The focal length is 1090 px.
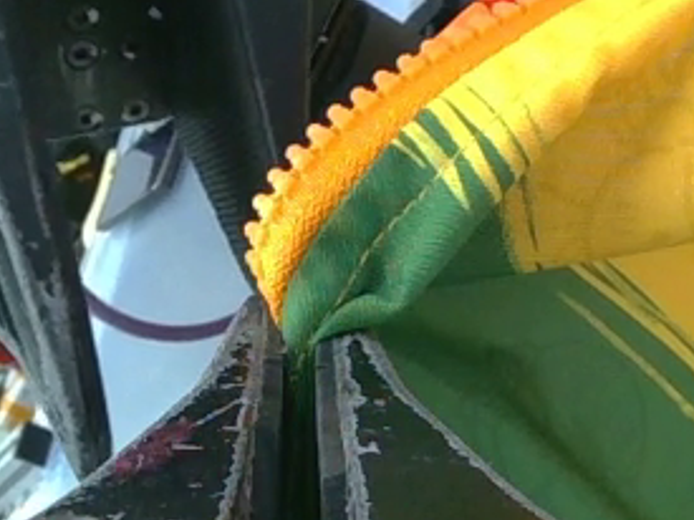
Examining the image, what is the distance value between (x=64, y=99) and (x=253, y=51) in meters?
0.05

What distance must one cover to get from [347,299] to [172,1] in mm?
78

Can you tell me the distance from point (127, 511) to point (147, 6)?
13.0cm

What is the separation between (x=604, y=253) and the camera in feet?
0.50

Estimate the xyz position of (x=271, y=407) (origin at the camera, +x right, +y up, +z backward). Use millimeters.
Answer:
(-7, -14, -108)

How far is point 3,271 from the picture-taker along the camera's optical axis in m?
0.16

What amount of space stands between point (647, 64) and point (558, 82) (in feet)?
0.05

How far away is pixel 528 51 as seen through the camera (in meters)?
0.14

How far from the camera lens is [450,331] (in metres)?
0.15

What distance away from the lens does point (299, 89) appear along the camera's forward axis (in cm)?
16.3

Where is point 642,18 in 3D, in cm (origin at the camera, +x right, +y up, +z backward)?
(3.9, 3.2, -14.2)

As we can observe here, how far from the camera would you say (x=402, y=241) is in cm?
13.6

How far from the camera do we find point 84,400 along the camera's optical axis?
15.3 centimetres

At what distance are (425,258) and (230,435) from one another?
4.6cm

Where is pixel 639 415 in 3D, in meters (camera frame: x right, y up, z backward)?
(0.042, -0.022, -0.161)

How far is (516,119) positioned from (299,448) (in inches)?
2.25

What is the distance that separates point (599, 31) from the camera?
0.464 feet

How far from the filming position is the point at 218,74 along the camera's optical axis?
0.576 ft
